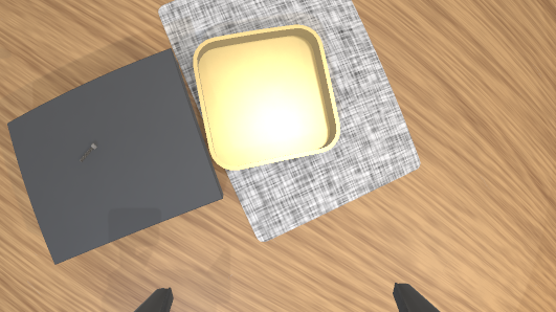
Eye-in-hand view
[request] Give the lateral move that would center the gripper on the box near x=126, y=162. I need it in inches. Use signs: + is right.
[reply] -5.2
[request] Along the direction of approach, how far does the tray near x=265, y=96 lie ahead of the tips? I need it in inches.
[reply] 11.5
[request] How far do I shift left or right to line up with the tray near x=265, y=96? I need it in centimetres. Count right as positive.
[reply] -1.4
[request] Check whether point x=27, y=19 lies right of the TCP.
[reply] No
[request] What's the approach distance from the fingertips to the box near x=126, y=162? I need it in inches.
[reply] 7.9
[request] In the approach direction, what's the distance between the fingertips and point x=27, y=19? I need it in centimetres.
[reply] 29.9
